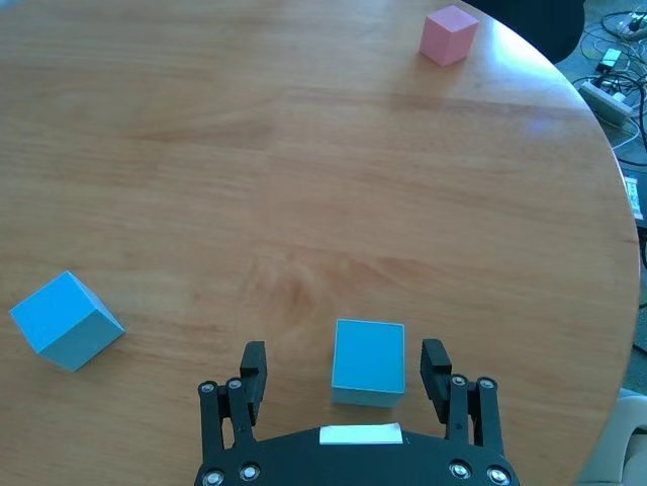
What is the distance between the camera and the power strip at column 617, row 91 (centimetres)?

~143.6 centimetres.

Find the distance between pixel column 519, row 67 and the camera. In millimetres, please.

~329 millimetres.

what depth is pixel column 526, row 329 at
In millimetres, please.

~206 millimetres.

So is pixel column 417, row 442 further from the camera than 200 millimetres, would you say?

No.

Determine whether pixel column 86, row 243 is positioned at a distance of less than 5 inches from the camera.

No.

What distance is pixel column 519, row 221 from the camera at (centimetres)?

~24.4 centimetres.

